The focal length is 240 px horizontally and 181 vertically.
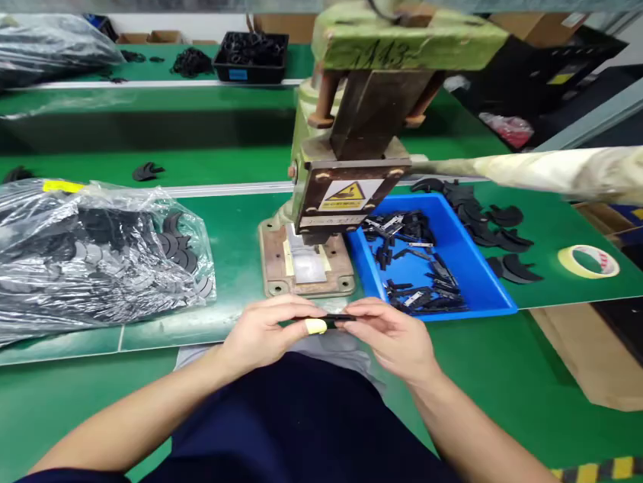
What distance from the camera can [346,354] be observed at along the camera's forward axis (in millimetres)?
523

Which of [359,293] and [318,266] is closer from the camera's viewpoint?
[318,266]

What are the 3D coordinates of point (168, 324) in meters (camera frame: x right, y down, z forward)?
(-0.259, 0.189, 0.366)

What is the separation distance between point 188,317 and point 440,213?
1.769 ft

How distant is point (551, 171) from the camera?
147 mm

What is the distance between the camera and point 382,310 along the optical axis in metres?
0.288

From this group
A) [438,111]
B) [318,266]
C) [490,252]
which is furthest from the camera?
[438,111]

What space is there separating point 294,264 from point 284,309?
165 mm

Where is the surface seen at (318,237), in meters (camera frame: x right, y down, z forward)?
(-0.006, -0.008, 0.336)

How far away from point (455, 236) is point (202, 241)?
0.487 meters

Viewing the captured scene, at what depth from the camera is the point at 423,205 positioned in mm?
555

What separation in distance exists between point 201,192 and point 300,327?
39.4 centimetres

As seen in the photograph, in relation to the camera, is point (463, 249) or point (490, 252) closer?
point (463, 249)

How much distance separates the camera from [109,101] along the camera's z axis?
2.694ft

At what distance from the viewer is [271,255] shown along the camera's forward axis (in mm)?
429

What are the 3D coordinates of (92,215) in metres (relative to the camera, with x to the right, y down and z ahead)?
(-0.410, -0.062, 0.362)

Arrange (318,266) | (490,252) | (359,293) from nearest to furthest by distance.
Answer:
(318,266), (359,293), (490,252)

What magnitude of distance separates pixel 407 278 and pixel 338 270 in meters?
0.144

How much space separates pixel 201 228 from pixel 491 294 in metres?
0.543

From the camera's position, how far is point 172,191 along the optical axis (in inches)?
16.98

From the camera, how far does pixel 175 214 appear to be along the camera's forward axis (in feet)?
1.522

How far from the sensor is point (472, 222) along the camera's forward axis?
1.940ft

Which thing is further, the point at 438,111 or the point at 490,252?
the point at 438,111
